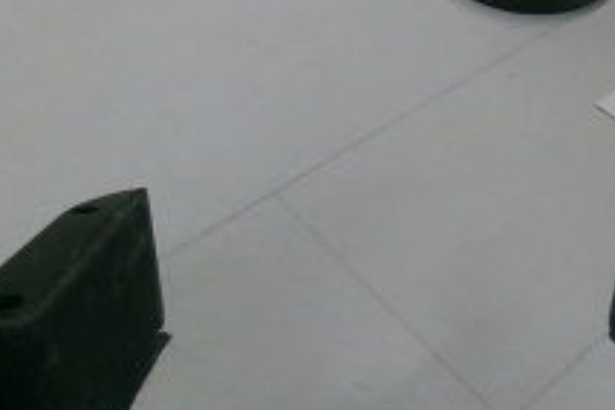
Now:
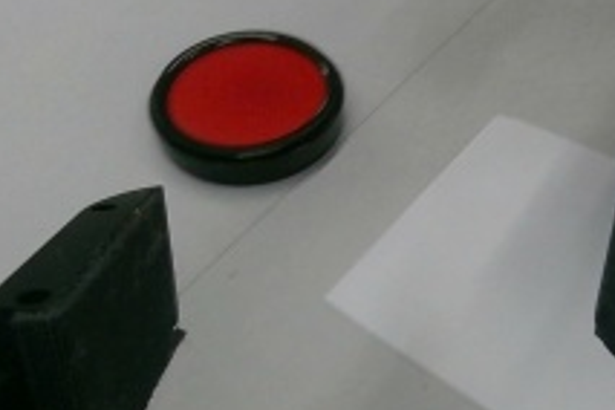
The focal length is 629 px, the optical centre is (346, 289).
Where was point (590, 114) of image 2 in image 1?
out of view
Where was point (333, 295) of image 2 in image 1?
[603, 104]
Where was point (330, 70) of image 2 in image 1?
out of view
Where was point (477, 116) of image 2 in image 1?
out of view
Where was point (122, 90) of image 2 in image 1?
out of view
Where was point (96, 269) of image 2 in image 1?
on the gripper
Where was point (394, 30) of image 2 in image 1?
out of view
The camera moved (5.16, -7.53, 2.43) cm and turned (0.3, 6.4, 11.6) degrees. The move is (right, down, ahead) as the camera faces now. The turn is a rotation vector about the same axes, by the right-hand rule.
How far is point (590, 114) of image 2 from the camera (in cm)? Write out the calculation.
Same point in image 1: out of view, so can't triangulate
Depth ≈ 23.0 cm
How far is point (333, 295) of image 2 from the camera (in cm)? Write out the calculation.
Same point in image 1: (603, 104)
Lens distortion: small
With the camera's turn undone = (603, 104) rotated by (-0.3, -6.4, -11.6) degrees = (484, 75)
Shift in y = 75 − 295 = -220 px
Pixels from centre = 75 − 289 = -214 px
Depth = (focal length × move down − pixels from centre × move ahead) / shift = (629 × (-7.53) − (-214) × 2.43) / (-220) = (-4736.37 − (-520.02)) / (-220) = -4216.35 / (-220) = 19.2 cm
